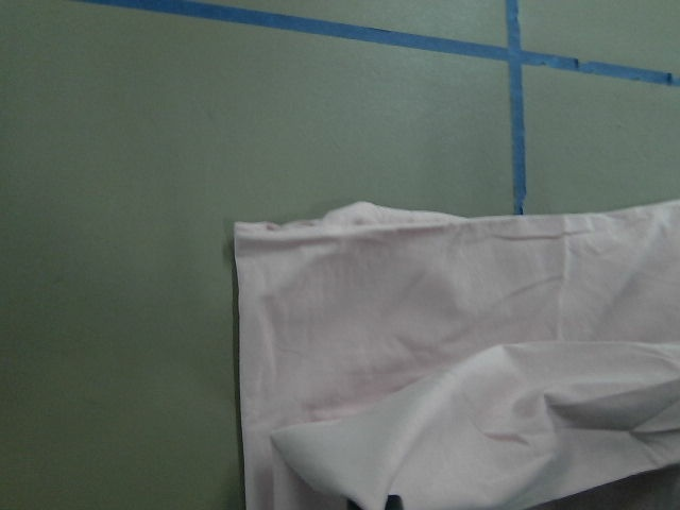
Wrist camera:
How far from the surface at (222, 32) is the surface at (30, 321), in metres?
Straight line: 0.195 m.
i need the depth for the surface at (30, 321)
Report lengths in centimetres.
25.4 cm or so.
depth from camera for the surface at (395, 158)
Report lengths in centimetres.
The surface at (395, 158) sits about 30.6 cm away.
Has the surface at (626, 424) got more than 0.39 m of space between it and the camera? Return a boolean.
false
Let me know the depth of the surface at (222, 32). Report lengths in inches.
About 11.7 in.
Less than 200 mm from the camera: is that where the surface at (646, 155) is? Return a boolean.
false
